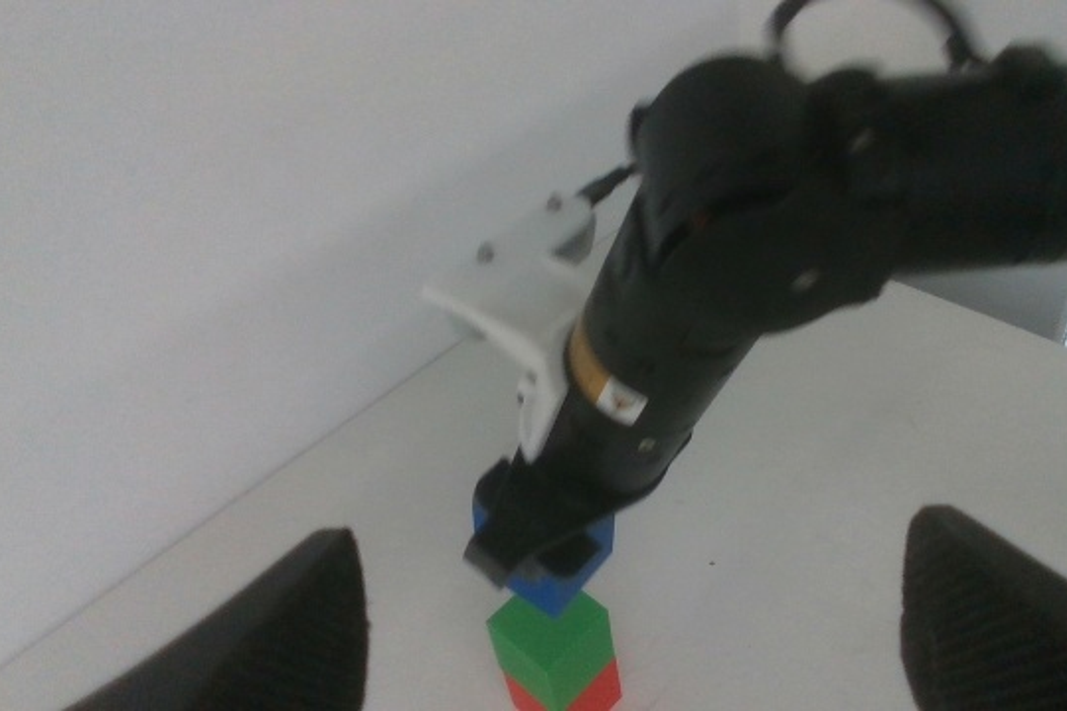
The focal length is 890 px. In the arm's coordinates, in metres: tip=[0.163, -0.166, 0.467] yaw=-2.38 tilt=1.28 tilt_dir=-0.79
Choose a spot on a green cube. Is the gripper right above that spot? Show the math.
Green cube: at (556, 650)
Spot straight below the gripper: below the image
Offset right in the image: about -0.072 m
Offset up in the image: about 0.210 m
Image right, in the arm's axes = (cos(yaw), sin(yaw)) = (cos(-2.38), sin(-2.38)) = (-0.724, -0.690)
Image up, in the arm's axes = (-sin(yaw), cos(yaw)) = (0.690, -0.724)
Move = offset right * image right + offset up * image up = -0.072 * (-0.724, -0.690) + 0.210 * (0.690, -0.724) = (0.197, -0.102) m
New position = tip + move = (0.163, -0.166) + (0.197, -0.102) = (0.360, -0.268) m
Distance to move = sqrt(0.197^2 + (-0.102)^2) = 0.222 m
Lined up (within 0.02 m)? 0.222 >= 0.02, so no
